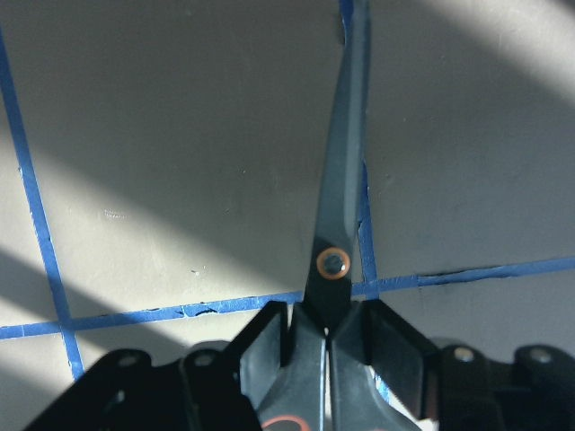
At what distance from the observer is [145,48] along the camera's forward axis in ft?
0.930

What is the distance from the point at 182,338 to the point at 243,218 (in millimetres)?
107

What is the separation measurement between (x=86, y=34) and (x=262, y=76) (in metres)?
0.121

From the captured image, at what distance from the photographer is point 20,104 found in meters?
0.289

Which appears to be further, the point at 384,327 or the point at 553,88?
the point at 553,88

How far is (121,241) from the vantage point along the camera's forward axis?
12.20 inches

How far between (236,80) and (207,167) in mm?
64

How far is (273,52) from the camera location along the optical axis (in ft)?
0.938

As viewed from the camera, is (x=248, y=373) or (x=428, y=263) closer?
(x=248, y=373)

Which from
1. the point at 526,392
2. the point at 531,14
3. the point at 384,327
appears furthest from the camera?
the point at 531,14

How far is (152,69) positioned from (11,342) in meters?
0.236

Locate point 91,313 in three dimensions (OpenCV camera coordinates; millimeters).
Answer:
(-156, 76, 320)

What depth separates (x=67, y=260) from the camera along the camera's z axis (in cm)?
31.2

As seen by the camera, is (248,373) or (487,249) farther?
(487,249)

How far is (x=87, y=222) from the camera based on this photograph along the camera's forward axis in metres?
0.306

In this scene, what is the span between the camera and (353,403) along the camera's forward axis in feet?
0.403

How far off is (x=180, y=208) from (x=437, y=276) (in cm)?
20.0

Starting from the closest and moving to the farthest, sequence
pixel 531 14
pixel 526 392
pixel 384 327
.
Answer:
pixel 526 392, pixel 384 327, pixel 531 14

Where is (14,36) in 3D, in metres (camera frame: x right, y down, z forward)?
(-0.188, -0.120, 0.280)

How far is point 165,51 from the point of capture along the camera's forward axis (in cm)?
28.4

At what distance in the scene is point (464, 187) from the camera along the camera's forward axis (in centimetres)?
30.8

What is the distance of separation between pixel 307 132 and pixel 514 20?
6.29 inches

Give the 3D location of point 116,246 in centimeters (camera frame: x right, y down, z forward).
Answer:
(-13.2, 2.4, 31.0)
